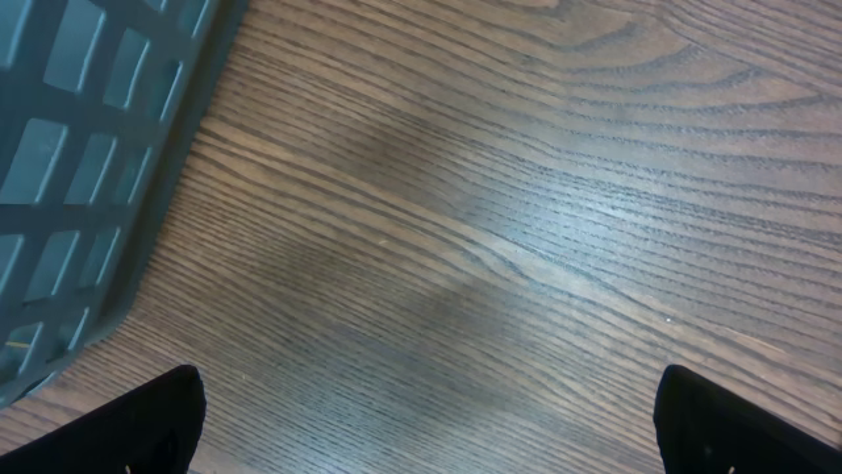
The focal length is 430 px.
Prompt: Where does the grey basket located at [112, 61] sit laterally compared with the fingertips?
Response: left 10.0 cm

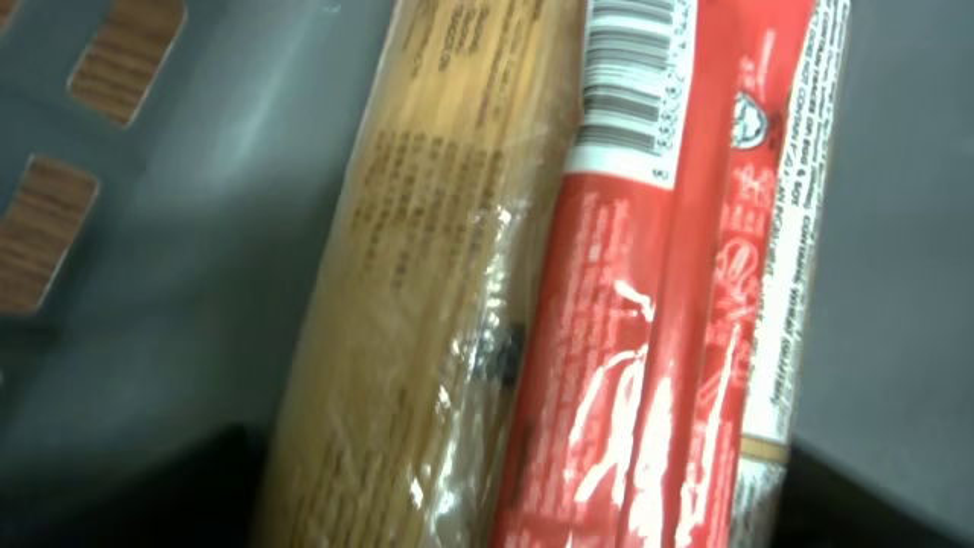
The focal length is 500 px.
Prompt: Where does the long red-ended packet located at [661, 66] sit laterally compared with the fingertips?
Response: right 2.4 cm

